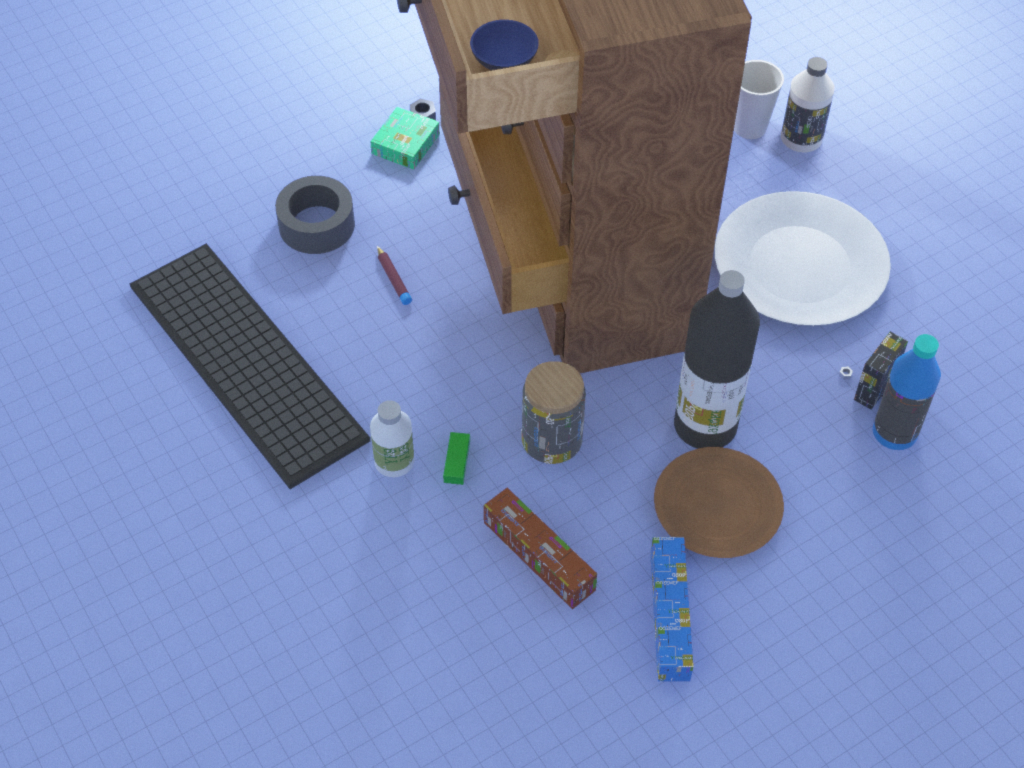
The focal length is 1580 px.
[INFO] closer to viewer pixel <263, 420> vs the nut seen at <424, 107>: pixel <263, 420>
[INFO] further back: pixel <472, 258> or the bottle seen at <716, 364>: pixel <472, 258>
[INFO] pixel <526, 11> depth (from camera) (meters): 1.9
[INFO] distance between pixel <472, 258> and the box seen at <879, 370> (meters): 0.6
[INFO] the marker seen at <394, 277> z-depth (meters): 2.3
[INFO] Euclidean distance the marker seen at <394, 277> to the nut seen at <424, 107> (meters): 0.4
[INFO] measured distance the bottle seen at <716, 364> to pixel <429, 110> (meters): 0.8
[INFO] point-to-point distance pixel <774, 231>–pixel <704, 529> (meters): 0.5
